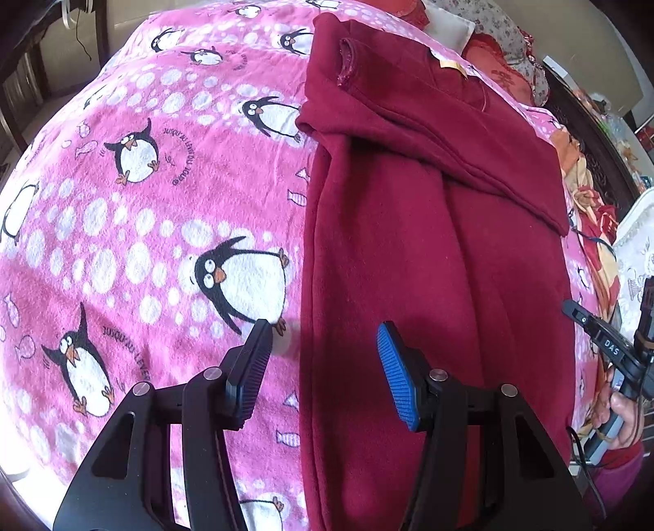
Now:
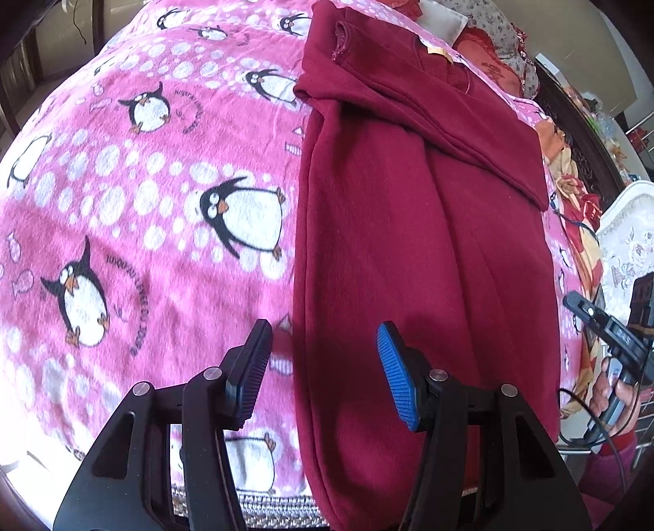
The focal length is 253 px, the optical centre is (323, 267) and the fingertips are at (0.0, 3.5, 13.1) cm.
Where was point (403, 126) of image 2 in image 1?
[418, 160]
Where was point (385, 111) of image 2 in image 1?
[398, 144]
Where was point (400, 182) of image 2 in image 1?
[416, 231]
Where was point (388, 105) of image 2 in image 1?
[402, 136]
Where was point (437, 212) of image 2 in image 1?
[456, 259]
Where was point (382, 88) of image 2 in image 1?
[395, 116]
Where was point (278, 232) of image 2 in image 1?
[282, 302]
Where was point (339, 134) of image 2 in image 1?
[348, 179]
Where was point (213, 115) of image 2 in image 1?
[206, 159]
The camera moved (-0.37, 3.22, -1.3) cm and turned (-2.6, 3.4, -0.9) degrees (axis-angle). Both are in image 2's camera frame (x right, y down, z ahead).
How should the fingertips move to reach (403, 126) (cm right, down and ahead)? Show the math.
Same point in image 1: (418, 160)
Lens distortion: too large to triangulate
Estimated depth ≈ 18.8 cm
Right of the camera ≈ 6.9 cm
Down from the camera ≈ -12.3 cm
Offset = (right, down, depth) − fingertips = (6.9, -12.3, 18.8) − (0.0, 3.5, 13.1) = (6.9, -15.8, 5.7) cm
Between the fingers? no
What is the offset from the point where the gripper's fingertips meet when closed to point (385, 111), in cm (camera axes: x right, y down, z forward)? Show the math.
Same point in image 1: (398, 144)
Lens distortion: too large to triangulate
Estimated depth ≈ 17.6 cm
Right of the camera ≈ 5.1 cm
Down from the camera ≈ -13.0 cm
Offset = (right, down, depth) − fingertips = (5.1, -13.0, 17.6) − (0.0, 3.5, 13.1) = (5.1, -16.5, 4.5) cm
Between the fingers? no
